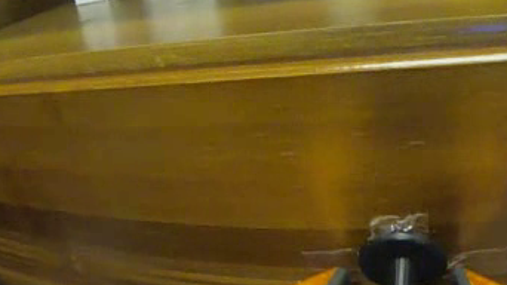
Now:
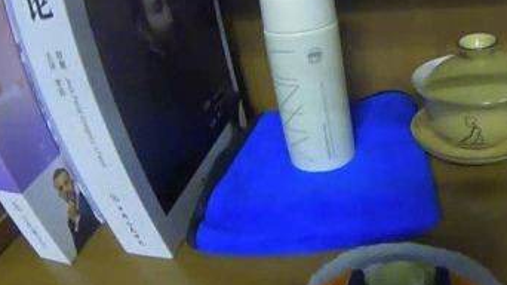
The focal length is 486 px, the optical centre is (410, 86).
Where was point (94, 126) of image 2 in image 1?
out of view
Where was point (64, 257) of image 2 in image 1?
out of view
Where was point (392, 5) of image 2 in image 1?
out of view
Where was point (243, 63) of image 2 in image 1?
out of view
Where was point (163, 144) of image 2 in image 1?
out of view
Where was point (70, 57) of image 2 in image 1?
out of view
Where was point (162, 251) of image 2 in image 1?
out of view
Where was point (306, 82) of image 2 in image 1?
out of view
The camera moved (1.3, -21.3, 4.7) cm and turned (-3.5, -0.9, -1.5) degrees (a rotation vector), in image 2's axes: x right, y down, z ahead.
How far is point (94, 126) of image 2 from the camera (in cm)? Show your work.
Match in image 1: out of view, so can't triangulate
Depth ≈ 19.5 cm
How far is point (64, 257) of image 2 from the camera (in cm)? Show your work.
Match in image 1: out of view, so can't triangulate
Depth ≈ 22.0 cm
